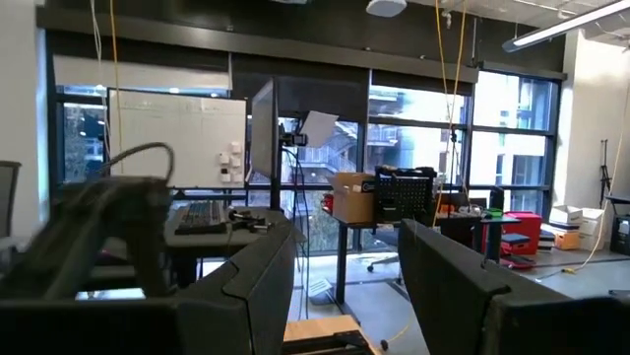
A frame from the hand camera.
From where this photo was taken, how far away is the spot at (216, 156), in feet? Return JSON.
Answer:
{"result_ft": 10.0}
What is the direct line distance between the spot at (437, 22) and the spot at (157, 55), in feet? Return JSON.
Answer:
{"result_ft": 10.3}
The spot at (157, 55) and the spot at (332, 236): how much farther off is the second one, in feet? Return JSON.
Answer:
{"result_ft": 2.0}
